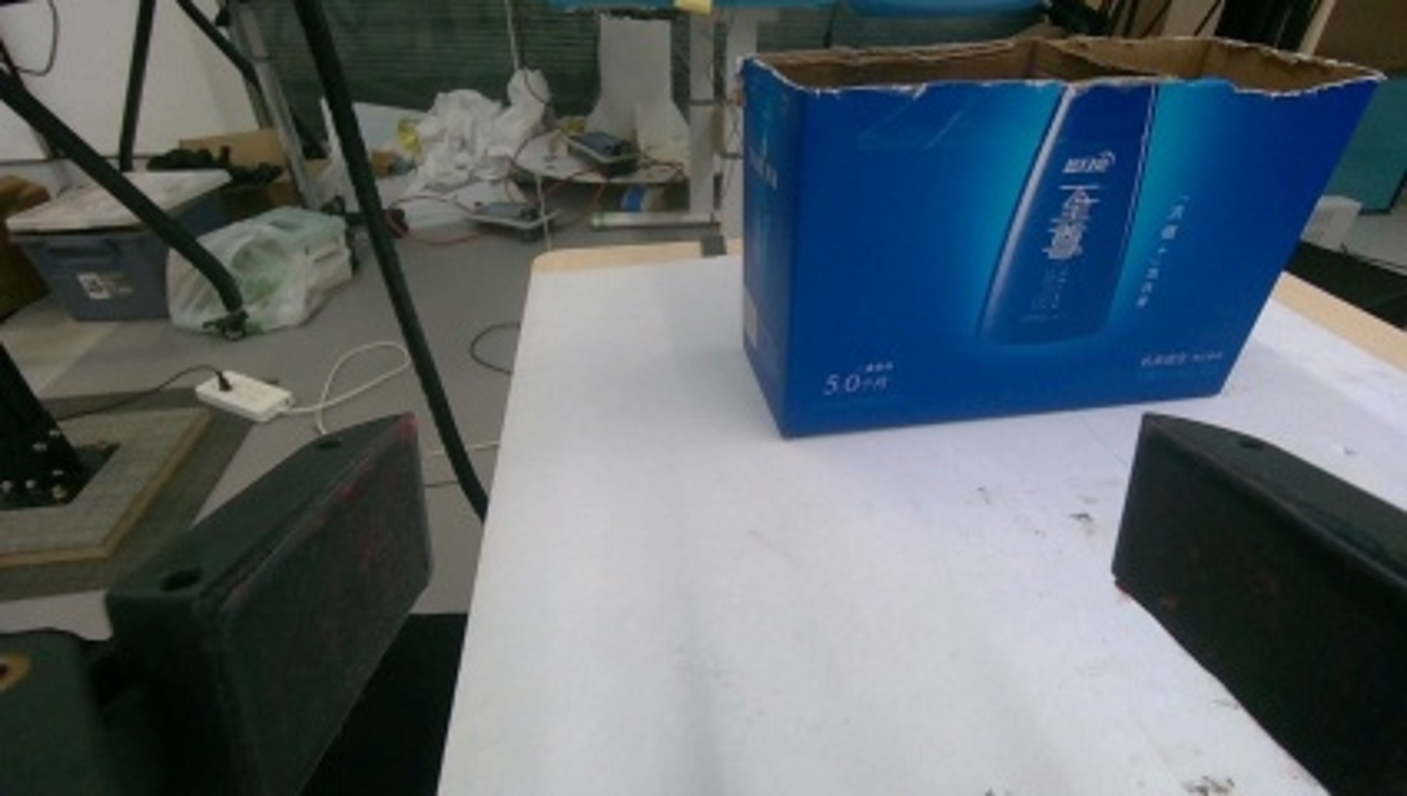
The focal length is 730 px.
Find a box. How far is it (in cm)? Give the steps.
Pixel: (1027, 203)
Edges: (746, 246), (1309, 215)
Apparent size = sqrt((1309 - 746)^2 + (246 - 215)^2) = 564 px
Real size: about 24.9 cm
Depth = focal length * real size / apparent size = 730 * 24.9 / 564 = 32.2 cm
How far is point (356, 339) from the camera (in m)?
2.084
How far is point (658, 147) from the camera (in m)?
2.774
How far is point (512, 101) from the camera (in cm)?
299.0
